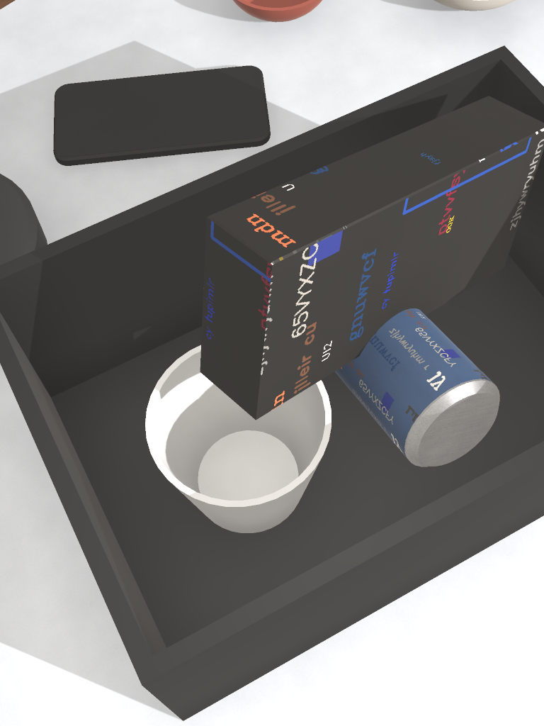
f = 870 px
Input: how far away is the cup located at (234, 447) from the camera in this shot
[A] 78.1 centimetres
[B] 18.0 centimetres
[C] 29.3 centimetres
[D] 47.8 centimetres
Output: [D] 47.8 centimetres
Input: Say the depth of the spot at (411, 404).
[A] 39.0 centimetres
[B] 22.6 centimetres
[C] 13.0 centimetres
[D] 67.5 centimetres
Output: [A] 39.0 centimetres
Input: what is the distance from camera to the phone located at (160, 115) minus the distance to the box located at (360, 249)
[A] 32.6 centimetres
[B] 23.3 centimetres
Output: [B] 23.3 centimetres
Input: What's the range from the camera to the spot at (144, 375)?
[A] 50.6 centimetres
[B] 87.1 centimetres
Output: [A] 50.6 centimetres
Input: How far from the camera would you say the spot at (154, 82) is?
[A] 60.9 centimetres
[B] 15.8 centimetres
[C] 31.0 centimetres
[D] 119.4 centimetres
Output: [A] 60.9 centimetres
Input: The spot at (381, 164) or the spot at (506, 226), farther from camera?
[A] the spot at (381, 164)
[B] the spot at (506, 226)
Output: [B] the spot at (506, 226)
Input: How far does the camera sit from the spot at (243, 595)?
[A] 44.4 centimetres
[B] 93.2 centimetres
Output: [A] 44.4 centimetres
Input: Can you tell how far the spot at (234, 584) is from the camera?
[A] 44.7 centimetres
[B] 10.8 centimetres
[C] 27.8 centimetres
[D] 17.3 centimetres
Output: [A] 44.7 centimetres
